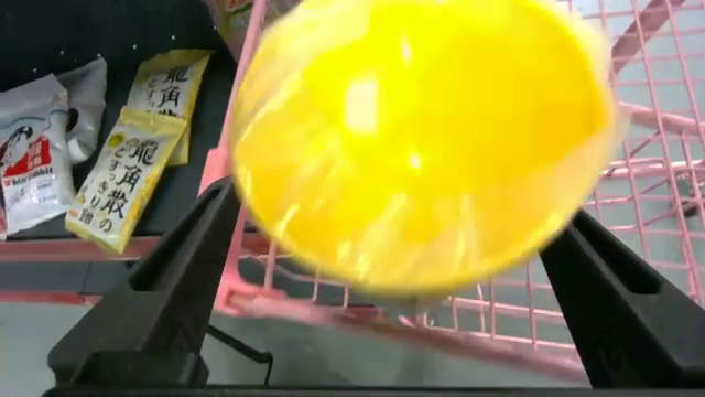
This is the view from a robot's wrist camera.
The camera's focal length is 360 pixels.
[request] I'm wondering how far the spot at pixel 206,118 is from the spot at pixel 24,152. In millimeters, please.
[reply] 285mm
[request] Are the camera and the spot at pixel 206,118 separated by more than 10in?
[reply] yes
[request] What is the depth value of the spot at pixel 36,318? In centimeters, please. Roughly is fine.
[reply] 118cm
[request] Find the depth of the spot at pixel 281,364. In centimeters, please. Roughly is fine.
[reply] 89cm
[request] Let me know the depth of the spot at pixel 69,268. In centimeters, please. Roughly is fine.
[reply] 106cm
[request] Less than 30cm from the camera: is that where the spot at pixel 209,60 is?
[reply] no
